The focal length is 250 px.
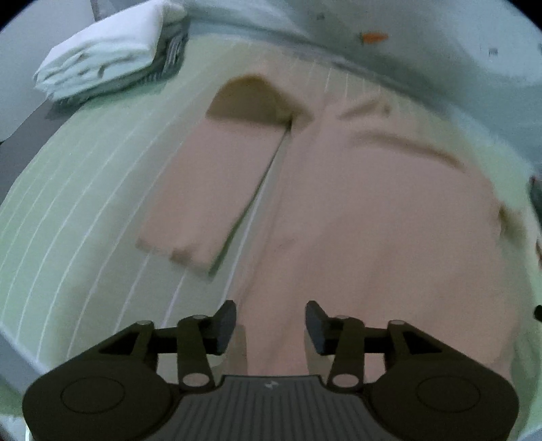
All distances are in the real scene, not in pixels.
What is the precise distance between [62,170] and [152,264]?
19.9 cm

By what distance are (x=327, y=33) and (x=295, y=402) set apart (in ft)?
1.982

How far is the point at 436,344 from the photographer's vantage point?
0.230 ft

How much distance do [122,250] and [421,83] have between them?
63.7cm

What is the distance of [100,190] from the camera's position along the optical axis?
22.4cm

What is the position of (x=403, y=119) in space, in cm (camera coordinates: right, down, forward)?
(23.9, -22.0, 37.5)

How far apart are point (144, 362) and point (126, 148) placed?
277 millimetres

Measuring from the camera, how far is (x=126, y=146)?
25.7 cm

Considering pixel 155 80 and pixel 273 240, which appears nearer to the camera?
pixel 273 240

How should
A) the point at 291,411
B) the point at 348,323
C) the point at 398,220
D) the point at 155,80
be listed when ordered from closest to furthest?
1. the point at 291,411
2. the point at 348,323
3. the point at 398,220
4. the point at 155,80

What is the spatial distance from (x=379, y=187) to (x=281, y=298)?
0.581 feet

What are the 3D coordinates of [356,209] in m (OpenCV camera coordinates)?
(0.089, -0.033, 0.253)

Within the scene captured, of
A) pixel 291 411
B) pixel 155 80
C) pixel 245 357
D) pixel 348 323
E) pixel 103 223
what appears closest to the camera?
pixel 291 411

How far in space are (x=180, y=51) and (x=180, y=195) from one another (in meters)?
0.340

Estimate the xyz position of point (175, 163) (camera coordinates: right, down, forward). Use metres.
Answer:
(-0.104, -0.084, 0.252)

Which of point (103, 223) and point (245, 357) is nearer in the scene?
point (245, 357)

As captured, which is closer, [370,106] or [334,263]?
[334,263]

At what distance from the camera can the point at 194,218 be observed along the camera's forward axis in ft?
0.735

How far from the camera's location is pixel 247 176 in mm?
255

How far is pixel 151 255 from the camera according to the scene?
20.1 centimetres

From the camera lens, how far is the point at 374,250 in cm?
23.2

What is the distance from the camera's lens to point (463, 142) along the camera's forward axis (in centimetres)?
40.5

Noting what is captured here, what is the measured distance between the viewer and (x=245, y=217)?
23.1 cm
